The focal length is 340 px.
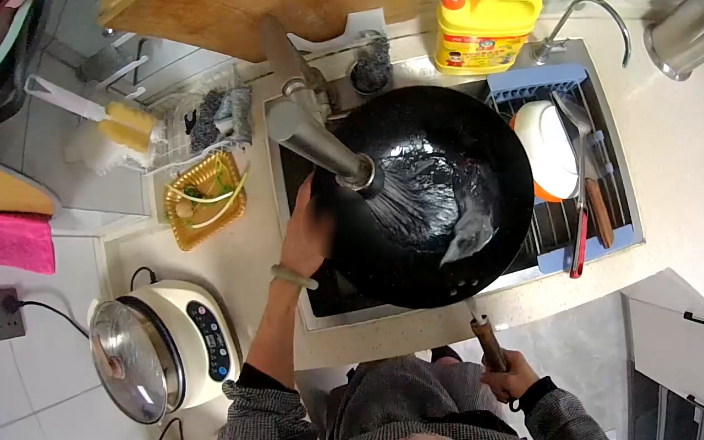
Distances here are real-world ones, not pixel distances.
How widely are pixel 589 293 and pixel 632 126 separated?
353 mm

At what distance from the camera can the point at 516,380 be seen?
43.4cm

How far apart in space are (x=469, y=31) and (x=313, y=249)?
374 millimetres

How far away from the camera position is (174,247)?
63.8 centimetres

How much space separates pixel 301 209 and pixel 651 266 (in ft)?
2.15

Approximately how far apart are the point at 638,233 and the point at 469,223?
1.151 ft

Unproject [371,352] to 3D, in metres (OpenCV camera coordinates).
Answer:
(0.027, 0.237, 0.575)

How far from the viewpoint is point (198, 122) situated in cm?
58.2

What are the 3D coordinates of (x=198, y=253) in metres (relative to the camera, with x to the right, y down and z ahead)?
(-0.310, 0.068, 0.625)

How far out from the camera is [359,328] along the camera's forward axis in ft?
1.89

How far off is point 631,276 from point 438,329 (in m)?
0.40

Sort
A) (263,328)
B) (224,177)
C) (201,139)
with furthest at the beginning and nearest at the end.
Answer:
(224,177) → (201,139) → (263,328)

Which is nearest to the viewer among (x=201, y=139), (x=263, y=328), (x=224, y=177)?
(x=263, y=328)

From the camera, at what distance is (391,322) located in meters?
0.57

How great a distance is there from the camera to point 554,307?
0.52 metres

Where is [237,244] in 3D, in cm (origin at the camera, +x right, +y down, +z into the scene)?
(-21.7, 4.7, 61.2)

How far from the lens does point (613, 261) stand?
48.9 centimetres

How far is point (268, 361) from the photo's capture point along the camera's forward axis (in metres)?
0.40

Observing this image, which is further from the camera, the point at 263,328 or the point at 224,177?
the point at 224,177

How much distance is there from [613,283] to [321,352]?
1.862ft

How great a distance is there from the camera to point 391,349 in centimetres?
56.7
